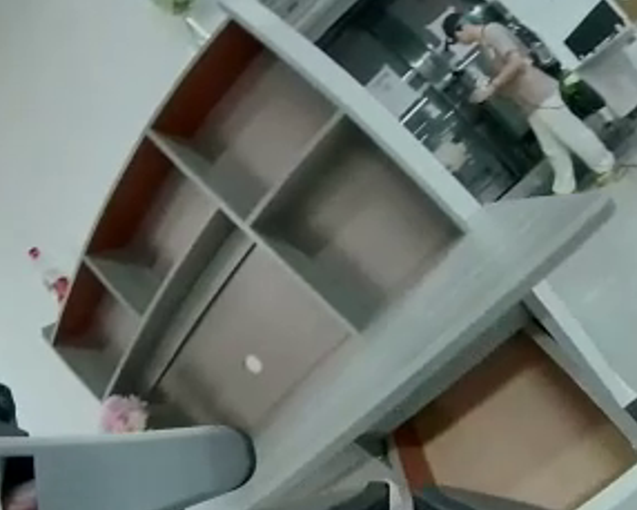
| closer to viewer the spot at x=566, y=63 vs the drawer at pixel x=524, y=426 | drawer at pixel x=524, y=426 |
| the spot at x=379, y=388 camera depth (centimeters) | 25.3 |
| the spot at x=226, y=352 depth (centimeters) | 79.8 |
